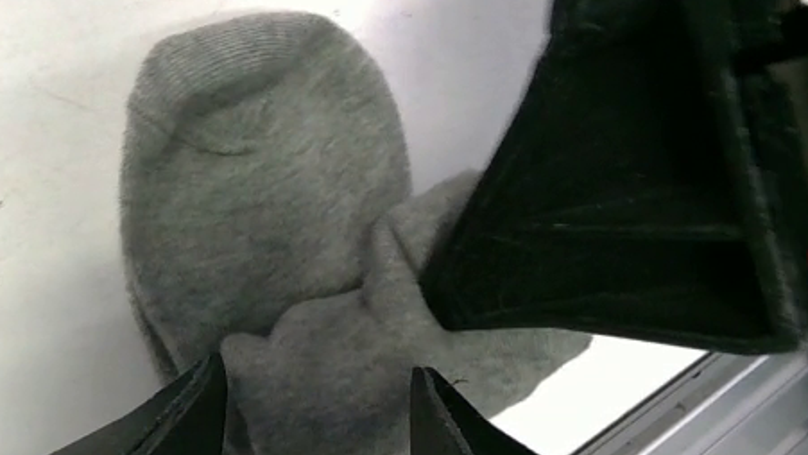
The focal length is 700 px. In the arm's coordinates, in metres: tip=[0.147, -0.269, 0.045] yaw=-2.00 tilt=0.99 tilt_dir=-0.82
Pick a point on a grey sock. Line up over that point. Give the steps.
Grey sock: at (266, 156)
Where the gripper would land: (298, 375)
Offset right in the picture ≈ 0.000 m
Offset up in the picture ≈ 0.051 m
Picture right, in the arm's axes = (cos(yaw), sin(yaw)) = (cos(-2.00), sin(-2.00)) = (-0.416, -0.909)
Picture up, in the arm's axes = (-sin(yaw), cos(yaw)) = (0.909, -0.416)
Move = offset right * picture right + offset up * picture up = 0.000 * (-0.416, -0.909) + 0.051 * (0.909, -0.416) = (0.046, -0.021) m
Target = tip + move = (0.147, -0.269) + (0.046, -0.021) = (0.193, -0.290) m
Length of the move = sqrt(0.046^2 + (-0.021)^2) = 0.051 m
Lined up to begin with (within 0.02 m)? 0.051 >= 0.02, so no
